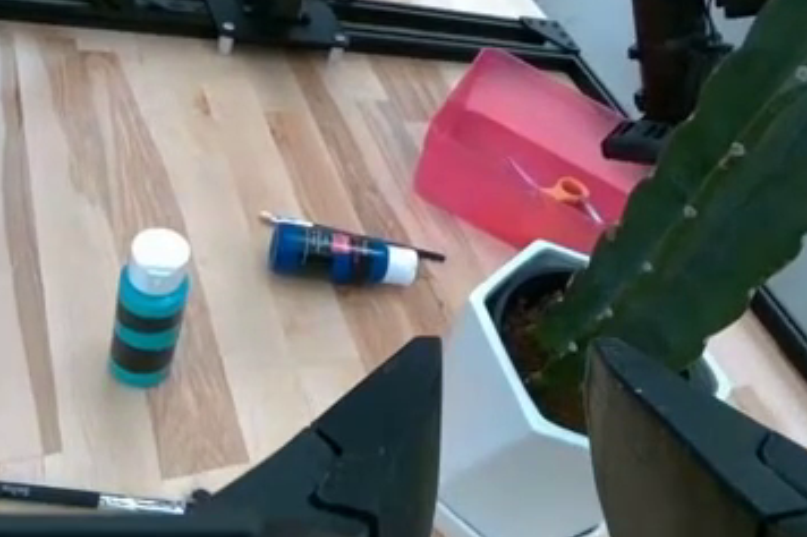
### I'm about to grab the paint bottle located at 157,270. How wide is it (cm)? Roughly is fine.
3 cm

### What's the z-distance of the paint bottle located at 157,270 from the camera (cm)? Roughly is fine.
36 cm

